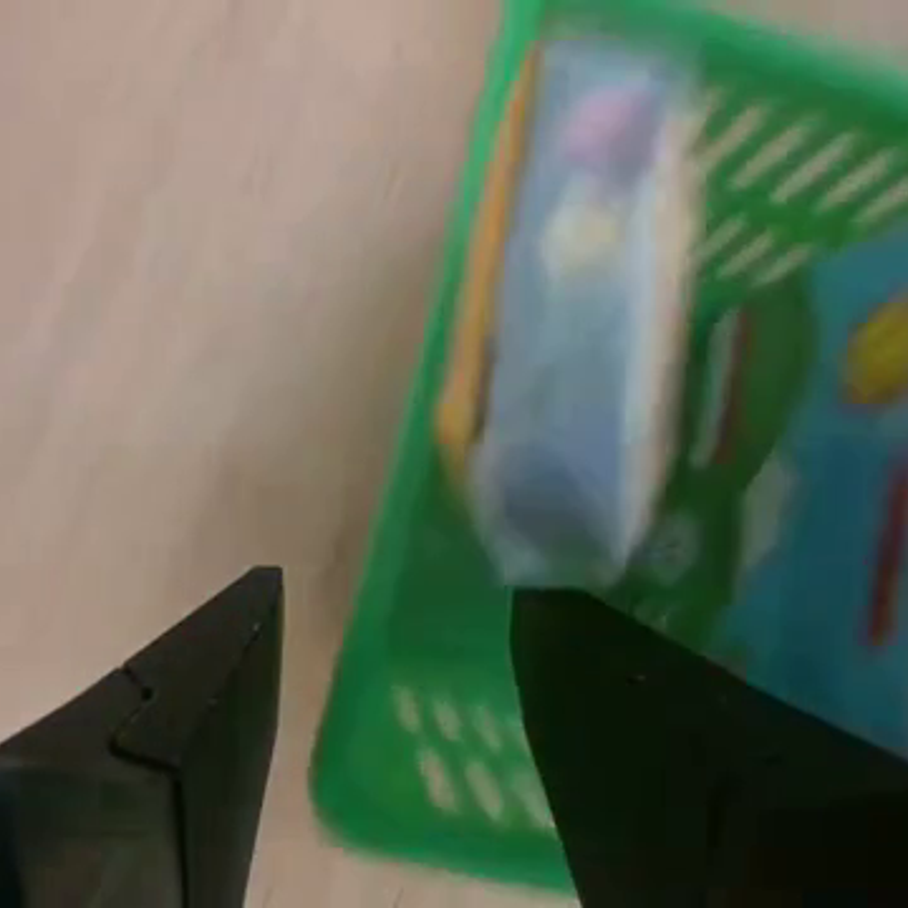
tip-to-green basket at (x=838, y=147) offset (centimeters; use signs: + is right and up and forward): 6.0, 5.7, 2.7
